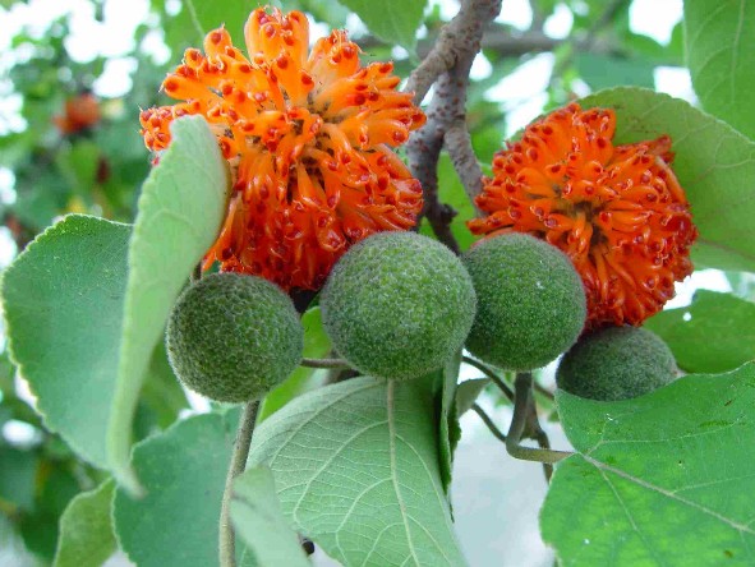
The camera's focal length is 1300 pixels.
the green fruit at <397, 305> breadth ... 2.0 cm.
larger camera distance the green leaf at <164, 264> or the green fruit at <397, 305> ... The green fruit.
the green leaf at <164, 264> to the green fruit at <397, 305> dist ... 4.0 cm.
